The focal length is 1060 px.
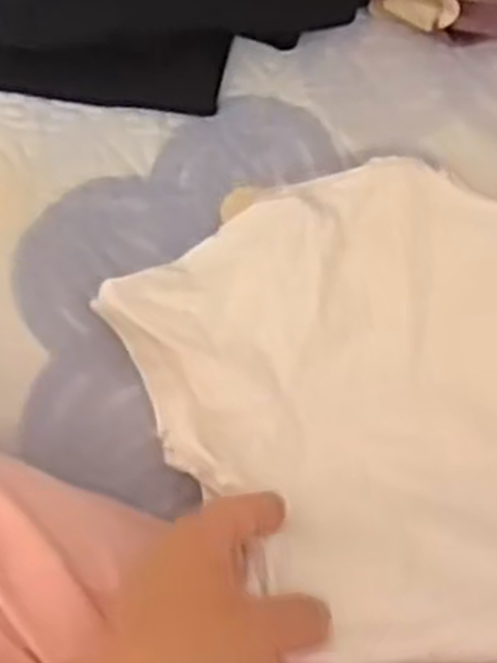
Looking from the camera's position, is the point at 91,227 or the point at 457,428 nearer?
the point at 457,428

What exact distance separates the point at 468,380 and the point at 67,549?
213 millimetres

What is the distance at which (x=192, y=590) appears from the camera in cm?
36.8

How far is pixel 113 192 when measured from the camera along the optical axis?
58.2 centimetres

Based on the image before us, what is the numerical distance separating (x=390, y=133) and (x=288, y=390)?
0.576 feet

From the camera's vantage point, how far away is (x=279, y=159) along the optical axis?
0.586 meters

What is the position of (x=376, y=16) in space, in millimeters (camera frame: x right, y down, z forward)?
(76, -188, 613)

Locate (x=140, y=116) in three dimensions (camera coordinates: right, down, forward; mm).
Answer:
(-63, -125, 606)

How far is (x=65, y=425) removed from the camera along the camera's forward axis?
1.773 feet

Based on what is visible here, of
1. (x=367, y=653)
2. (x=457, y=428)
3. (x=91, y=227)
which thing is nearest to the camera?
(x=367, y=653)

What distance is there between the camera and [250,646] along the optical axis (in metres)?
0.375

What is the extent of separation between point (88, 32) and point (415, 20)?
0.619 ft

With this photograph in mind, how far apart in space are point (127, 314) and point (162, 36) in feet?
0.528

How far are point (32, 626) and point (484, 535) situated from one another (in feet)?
0.613

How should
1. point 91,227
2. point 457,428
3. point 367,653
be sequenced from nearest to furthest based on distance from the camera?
1. point 367,653
2. point 457,428
3. point 91,227

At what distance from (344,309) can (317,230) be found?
0.044 metres

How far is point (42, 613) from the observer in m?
0.402

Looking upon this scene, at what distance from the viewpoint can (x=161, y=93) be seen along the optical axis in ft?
1.948

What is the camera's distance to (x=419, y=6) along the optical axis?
0.603 metres

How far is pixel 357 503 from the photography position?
0.475 metres

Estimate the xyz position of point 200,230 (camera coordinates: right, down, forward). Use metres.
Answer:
(-0.026, -0.055, 0.570)

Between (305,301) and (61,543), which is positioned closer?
(61,543)

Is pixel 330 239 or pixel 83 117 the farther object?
pixel 83 117
